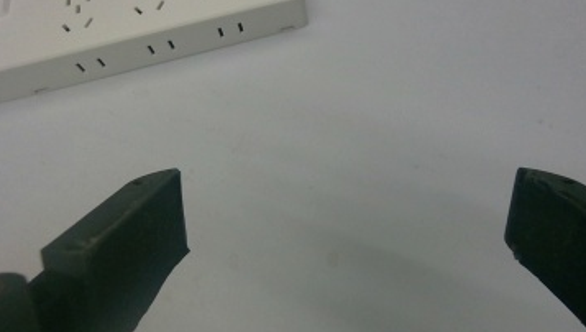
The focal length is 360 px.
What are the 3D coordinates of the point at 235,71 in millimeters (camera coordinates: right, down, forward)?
(-35, -58, 222)

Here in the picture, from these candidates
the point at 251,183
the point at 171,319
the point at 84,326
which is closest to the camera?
the point at 84,326

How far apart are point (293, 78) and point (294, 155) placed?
2.04 inches

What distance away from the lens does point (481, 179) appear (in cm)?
17.5

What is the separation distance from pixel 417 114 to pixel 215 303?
0.142 meters

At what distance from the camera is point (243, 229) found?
0.179 m

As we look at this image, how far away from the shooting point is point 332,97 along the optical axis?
20.6cm

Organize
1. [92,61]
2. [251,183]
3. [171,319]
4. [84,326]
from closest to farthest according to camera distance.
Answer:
[84,326], [171,319], [251,183], [92,61]

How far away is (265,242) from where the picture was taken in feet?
0.575

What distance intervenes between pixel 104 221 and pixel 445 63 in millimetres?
200

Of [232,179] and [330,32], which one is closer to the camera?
[232,179]

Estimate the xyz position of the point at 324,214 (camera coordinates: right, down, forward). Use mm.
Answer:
(16, 24, 177)

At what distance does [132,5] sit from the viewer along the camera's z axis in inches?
8.70

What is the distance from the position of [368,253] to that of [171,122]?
133 millimetres

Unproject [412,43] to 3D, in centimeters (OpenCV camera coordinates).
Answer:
(7.4, -7.6, 21.5)

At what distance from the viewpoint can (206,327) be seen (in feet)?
0.533

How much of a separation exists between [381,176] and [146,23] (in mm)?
162

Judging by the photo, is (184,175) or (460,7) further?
(460,7)

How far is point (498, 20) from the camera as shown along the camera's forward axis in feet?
0.708

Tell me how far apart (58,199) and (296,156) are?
0.131 meters

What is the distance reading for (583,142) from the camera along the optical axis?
0.177m

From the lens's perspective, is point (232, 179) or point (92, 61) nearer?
point (232, 179)

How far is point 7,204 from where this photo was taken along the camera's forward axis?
0.202m
